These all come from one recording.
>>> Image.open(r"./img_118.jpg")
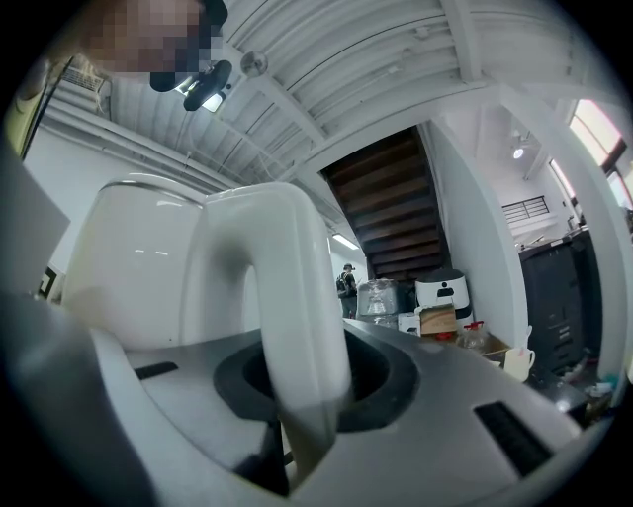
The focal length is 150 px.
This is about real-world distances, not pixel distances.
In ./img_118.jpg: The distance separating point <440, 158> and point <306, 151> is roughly 1.64 meters.
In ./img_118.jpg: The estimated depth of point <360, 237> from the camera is 2.48 meters.
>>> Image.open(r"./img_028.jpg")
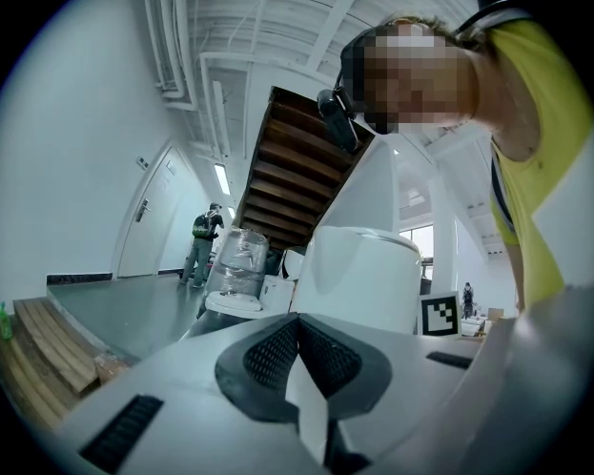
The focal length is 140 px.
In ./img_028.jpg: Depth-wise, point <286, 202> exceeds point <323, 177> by 0.37 meters.
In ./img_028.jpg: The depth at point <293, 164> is 1.86 meters.
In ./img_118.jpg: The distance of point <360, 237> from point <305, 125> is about 1.84 meters.
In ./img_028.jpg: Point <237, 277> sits 1.41 meters from the camera.
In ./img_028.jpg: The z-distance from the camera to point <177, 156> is 1.88 meters.
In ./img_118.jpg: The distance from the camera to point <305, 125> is 1.25 meters.
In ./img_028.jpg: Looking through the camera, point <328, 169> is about 1.88 meters away.
